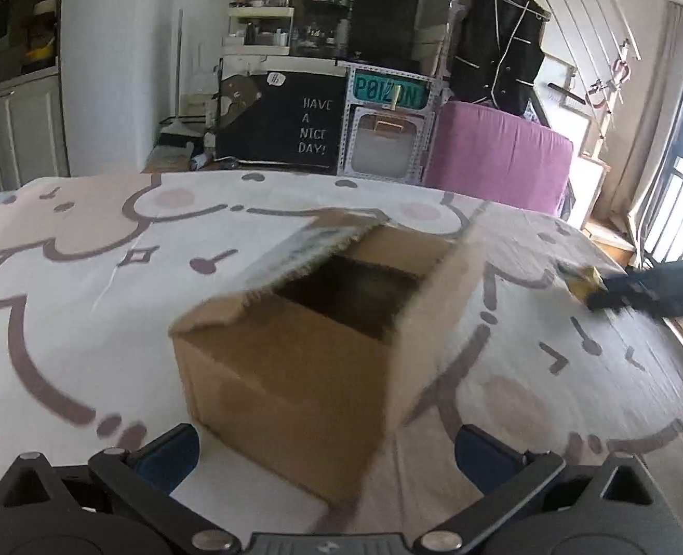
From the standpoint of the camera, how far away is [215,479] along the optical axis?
0.137 meters

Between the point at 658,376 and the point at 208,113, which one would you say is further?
the point at 208,113

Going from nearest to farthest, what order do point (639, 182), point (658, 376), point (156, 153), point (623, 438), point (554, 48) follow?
point (623, 438)
point (658, 376)
point (554, 48)
point (156, 153)
point (639, 182)

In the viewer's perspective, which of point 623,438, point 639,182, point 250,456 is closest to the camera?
point 250,456

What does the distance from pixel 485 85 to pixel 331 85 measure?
28.81 inches

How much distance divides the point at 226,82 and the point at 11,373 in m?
1.880

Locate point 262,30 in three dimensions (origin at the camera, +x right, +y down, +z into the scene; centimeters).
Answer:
(-36.3, -123.4, 160.2)

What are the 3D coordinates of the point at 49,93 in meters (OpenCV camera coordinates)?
(-1.496, -1.058, 1.450)

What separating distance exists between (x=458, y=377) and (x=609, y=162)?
3042 millimetres

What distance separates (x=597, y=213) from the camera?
2.531m

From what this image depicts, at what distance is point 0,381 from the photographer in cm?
15.0

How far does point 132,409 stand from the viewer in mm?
157

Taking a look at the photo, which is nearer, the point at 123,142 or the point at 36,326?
the point at 36,326

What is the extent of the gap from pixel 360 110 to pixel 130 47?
115.9 cm

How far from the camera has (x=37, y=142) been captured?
1577 mm

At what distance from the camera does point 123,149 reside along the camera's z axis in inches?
66.72

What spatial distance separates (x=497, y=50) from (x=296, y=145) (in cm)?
111.3

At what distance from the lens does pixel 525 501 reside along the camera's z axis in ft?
0.218

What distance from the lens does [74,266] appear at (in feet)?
0.808

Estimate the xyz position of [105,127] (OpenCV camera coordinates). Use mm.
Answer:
(-1174, -817, 1613)

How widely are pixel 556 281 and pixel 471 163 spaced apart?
1525 millimetres

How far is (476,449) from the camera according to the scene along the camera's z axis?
0.113 metres
